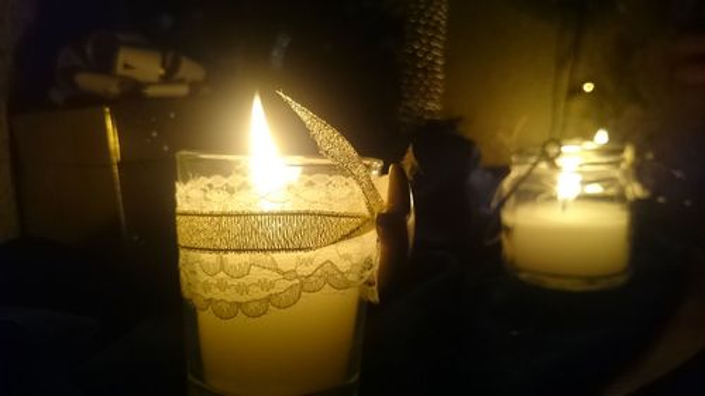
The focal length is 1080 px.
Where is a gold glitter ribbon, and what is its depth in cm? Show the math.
Position in the image: (267, 230)
Opposite edges: (176, 231), (370, 226)
Apparent span = sqrt((370 - 176)^2 + (231 - 226)^2) = 194 px
Real span ≈ 7.0 cm
Depth = focal length * real span / apparent span = 1080 * 7.0 / 194 = 39.0 cm
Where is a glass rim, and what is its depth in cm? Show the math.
Position in the image: (284, 157)
Opposite edges: (175, 155), (382, 162)
Apparent span = sqrt((382 - 175)^2 + (162 - 155)^2) = 207 px
Real span ≈ 7.7 cm
Depth = focal length * real span / apparent span = 1080 * 7.7 / 207 = 40.2 cm
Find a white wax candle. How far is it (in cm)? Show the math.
Position in the image: (282, 347)
Opposite edges: (203, 364), (360, 323)
Apparent span = sqrt((360 - 203)^2 + (364 - 323)^2) = 162 px
Real span ≈ 6.0 cm
Depth = focal length * real span / apparent span = 1080 * 6.0 / 162 = 40.0 cm
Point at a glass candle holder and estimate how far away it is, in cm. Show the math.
Position in the image: (272, 274)
Opposite edges: (250, 158), (284, 395)
Apparent span = sqrt((284 - 250)^2 + (395 - 158)^2) = 239 px
Real span ≈ 8.8 cm
Depth = focal length * real span / apparent span = 1080 * 8.8 / 239 = 39.8 cm
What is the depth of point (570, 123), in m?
0.830
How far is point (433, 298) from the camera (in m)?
0.483
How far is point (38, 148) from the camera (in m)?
0.794
